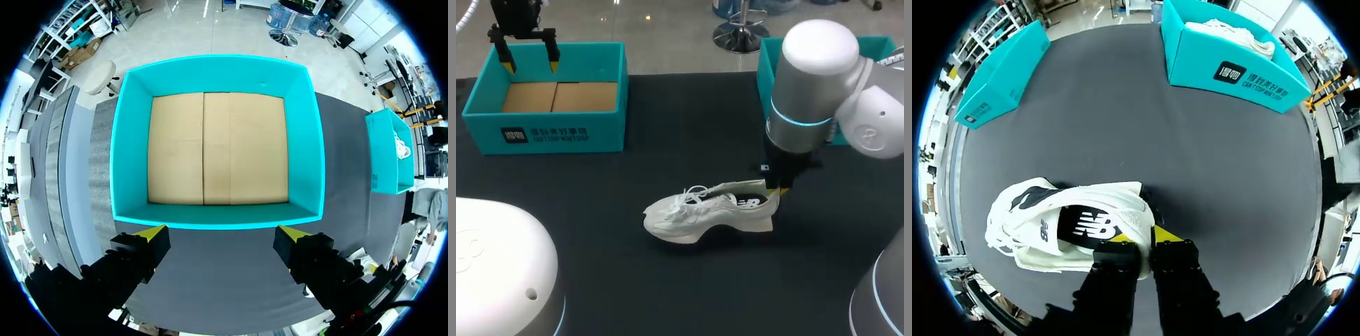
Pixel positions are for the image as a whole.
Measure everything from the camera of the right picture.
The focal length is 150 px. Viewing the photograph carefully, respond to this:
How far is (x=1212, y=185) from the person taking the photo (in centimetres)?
24.3

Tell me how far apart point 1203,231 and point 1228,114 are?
0.786ft

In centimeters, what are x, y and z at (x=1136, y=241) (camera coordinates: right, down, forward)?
(-0.7, 4.6, 9.0)

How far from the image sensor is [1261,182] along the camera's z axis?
0.247m

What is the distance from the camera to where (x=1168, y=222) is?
0.234 m

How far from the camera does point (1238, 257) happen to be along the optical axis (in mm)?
227

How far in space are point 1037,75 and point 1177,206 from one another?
496 mm

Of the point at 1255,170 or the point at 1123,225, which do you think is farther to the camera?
the point at 1255,170

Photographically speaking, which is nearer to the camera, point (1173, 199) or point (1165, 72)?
point (1173, 199)

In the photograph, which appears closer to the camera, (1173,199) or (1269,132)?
(1173,199)

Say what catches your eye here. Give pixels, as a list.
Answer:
- dark insole [1087, 227]

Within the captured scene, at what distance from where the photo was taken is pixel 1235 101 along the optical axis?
0.875ft

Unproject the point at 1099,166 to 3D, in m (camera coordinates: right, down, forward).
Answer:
(-0.081, -0.009, 0.241)

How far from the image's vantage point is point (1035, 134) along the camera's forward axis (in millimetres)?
245

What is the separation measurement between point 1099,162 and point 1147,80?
0.631 feet

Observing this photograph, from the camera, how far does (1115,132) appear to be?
9.80 inches

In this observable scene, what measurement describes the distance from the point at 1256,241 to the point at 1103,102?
1.436 ft

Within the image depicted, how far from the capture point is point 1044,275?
208mm
